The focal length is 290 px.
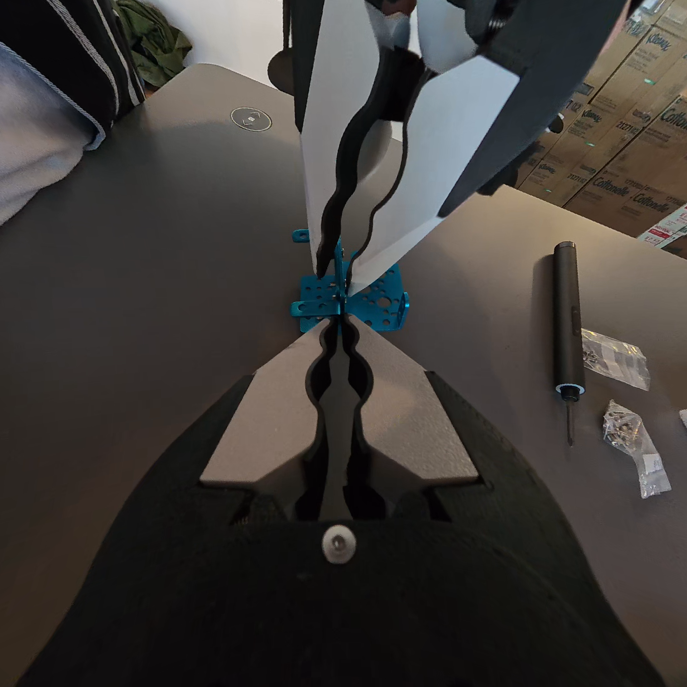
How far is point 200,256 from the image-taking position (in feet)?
0.60

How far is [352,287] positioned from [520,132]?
86 mm

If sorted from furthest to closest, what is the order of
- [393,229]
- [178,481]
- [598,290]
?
[598,290] > [393,229] > [178,481]

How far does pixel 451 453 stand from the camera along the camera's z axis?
70mm

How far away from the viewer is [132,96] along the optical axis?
219 millimetres

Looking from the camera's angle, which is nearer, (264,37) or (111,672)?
(111,672)

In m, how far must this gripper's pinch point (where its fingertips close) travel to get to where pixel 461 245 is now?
0.16

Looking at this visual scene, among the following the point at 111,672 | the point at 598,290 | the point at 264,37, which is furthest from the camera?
the point at 264,37

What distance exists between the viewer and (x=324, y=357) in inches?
4.07

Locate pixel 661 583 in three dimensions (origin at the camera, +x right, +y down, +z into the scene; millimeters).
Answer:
(176, 133, 159)

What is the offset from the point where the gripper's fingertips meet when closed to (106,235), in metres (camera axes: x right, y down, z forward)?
(-0.140, -0.051, 0.019)

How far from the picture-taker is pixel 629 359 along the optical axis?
227 millimetres

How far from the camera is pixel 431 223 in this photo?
11.0 cm

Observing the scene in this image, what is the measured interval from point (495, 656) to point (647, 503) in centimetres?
22.7

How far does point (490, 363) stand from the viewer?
20.0cm

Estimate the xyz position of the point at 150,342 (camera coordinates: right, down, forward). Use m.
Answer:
(-0.102, -0.001, 0.152)

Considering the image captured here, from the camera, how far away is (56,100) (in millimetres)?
153

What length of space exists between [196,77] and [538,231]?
1.168 ft

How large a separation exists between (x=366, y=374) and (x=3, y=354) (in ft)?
0.55

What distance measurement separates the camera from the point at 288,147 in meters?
0.25

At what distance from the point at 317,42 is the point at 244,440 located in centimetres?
13.0

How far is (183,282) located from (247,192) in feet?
0.30

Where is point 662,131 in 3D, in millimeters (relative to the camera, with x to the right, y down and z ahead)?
(1994, -1325, 1804)

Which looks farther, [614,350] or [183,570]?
[614,350]

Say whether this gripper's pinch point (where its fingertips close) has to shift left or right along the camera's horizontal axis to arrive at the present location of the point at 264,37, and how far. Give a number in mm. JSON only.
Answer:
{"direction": "left", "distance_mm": 480}

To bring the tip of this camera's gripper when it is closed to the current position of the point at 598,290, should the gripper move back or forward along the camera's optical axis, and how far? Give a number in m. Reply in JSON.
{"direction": "forward", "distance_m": 0.114}

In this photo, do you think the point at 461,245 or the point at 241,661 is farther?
the point at 461,245
